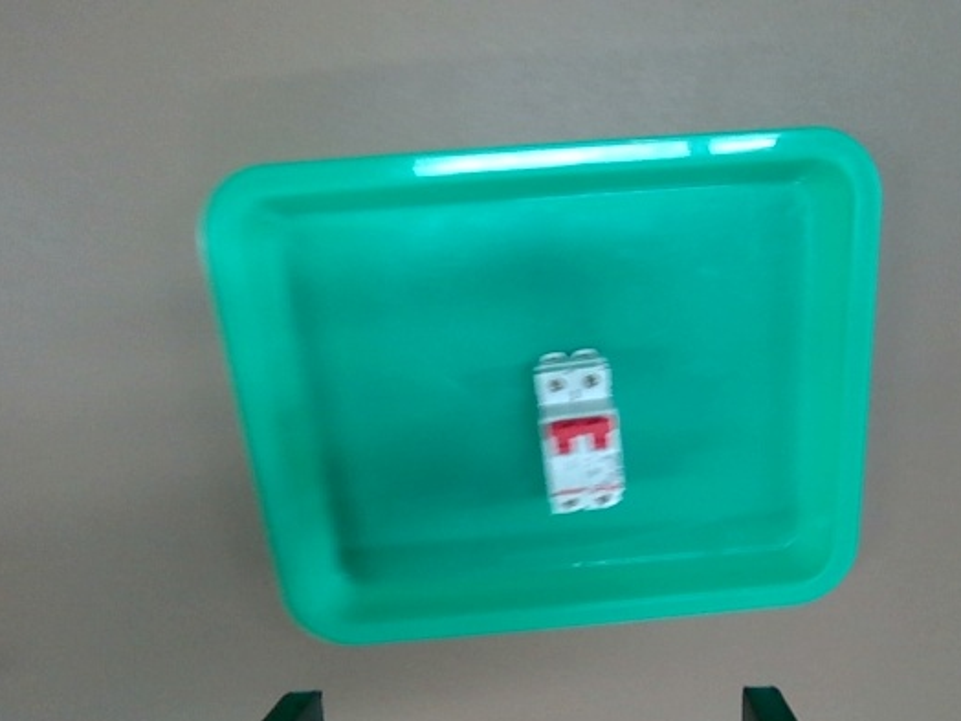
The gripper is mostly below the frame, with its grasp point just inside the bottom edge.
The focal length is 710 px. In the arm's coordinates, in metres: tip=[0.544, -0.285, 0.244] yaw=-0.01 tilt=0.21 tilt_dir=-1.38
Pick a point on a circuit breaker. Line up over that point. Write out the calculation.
Circuit breaker: pixel (580, 435)
Going straight down, the gripper lands at: (537, 409)
Offset right in the picture ≈ 0.021 m
Offset up in the picture ≈ 0.006 m, ignoring height (the point only appears below the landing spot because of the viewpoint)
Picture right, in the arm's axes = (cos(yaw), sin(yaw)) = (cos(-0.01), sin(-0.01)) = (1.000, -0.010)
Picture up, in the arm's axes = (-sin(yaw), cos(yaw)) = (0.010, 1.000)
Move = offset right × picture right + offset up × picture up = 0.021 × (1.000, -0.010) + 0.006 × (0.010, 1.000) = (0.021, 0.006) m
Target = tip + move = (0.544, -0.285) + (0.021, 0.006) = (0.565, -0.279) m
Distance to move = √(0.021² + 0.006²) = 0.022 m
Already lined up (within 0.02 m)? 0.022 ≥ 0.02, so no
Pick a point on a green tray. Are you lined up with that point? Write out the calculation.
Green tray: pixel (285, 367)
Going straight down, the gripper lands at: (537, 409)
Offset right in the picture ≈ -0.134 m
Offset up in the picture ≈ 0.029 m
Picture right, in the arm's axes = (cos(yaw), sin(yaw)) = (cos(-0.01), sin(-0.01)) = (1.000, -0.010)
Picture up, in the arm's axes = (-sin(yaw), cos(yaw)) = (0.010, 1.000)
Move = offset right × picture right + offset up × picture up = -0.134 × (1.000, -0.010) + 0.029 × (0.010, 1.000) = (-0.134, 0.030) m
Target = tip + move = (0.544, -0.285) + (-0.134, 0.030) = (0.410, -0.255) m
Distance to move = √((-0.134)² + 0.030²) = 0.137 m
Lined up (within 0.02 m)? 0.137 ≥ 0.02, so no
